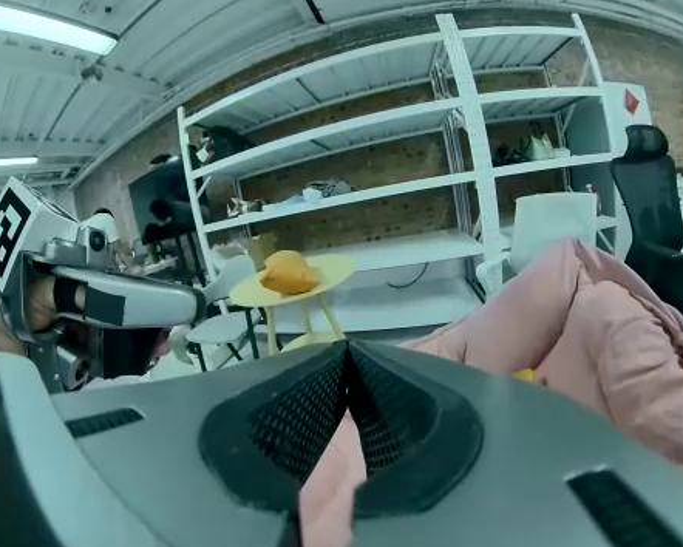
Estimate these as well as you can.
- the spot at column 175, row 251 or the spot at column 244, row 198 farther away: the spot at column 175, row 251
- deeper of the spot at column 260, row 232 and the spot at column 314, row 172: the spot at column 260, row 232
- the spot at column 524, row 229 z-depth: 3.5 feet
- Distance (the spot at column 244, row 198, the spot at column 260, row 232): 1.2 feet
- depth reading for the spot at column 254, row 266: 4.9 feet
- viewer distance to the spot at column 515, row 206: 5.3 feet
